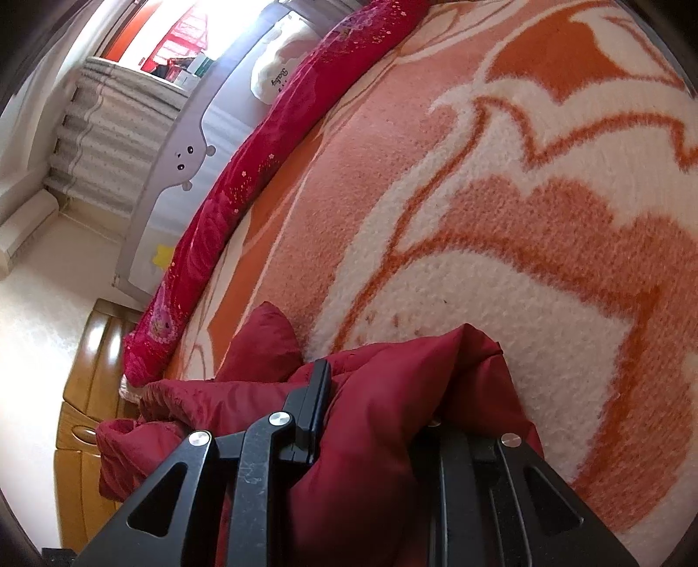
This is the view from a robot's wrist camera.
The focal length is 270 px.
* **the blanket near (480, 196) camera depth:** 0.160 meters.
* **the blanket near (480, 196) / the jacket near (371, 414) distance:** 0.155 meters.
* **distance between the surface at (396, 503) and the surface at (313, 461):** 0.029 meters.
* **distance camera to the jacket near (371, 414):** 0.079 meters.
* **d(the surface at (213, 294), the surface at (526, 220)):** 0.654 meters.
* **the surface at (191, 123) camera depth:** 0.831 meters.
* **nearer item, the surface at (526, 220) vs the surface at (323, 512):** The surface at (323, 512).
* **the surface at (313, 461) vs the surface at (175, 197) farther:** The surface at (175, 197).
